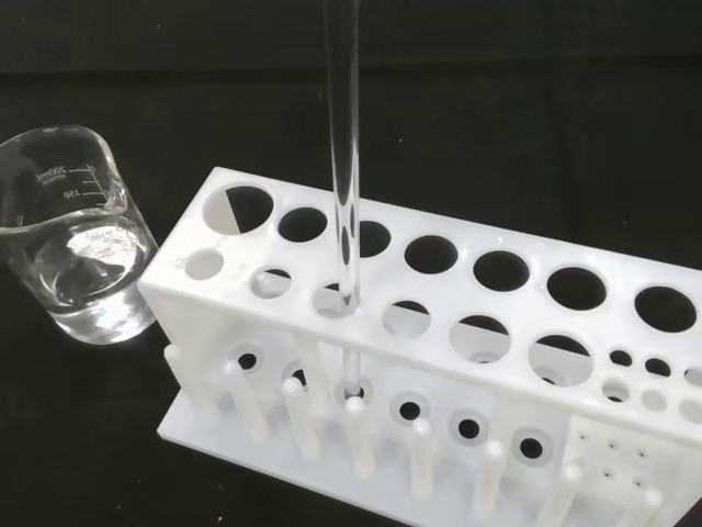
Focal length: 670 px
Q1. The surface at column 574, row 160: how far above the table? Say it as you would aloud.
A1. Zero inches.

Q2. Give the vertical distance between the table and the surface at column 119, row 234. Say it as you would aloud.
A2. Three inches.

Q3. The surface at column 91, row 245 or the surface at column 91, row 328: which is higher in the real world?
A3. The surface at column 91, row 245.

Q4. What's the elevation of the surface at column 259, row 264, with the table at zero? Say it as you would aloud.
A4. Three inches.

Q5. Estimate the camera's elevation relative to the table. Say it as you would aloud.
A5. Twelve inches.

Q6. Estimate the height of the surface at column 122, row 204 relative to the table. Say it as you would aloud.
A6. Four inches.

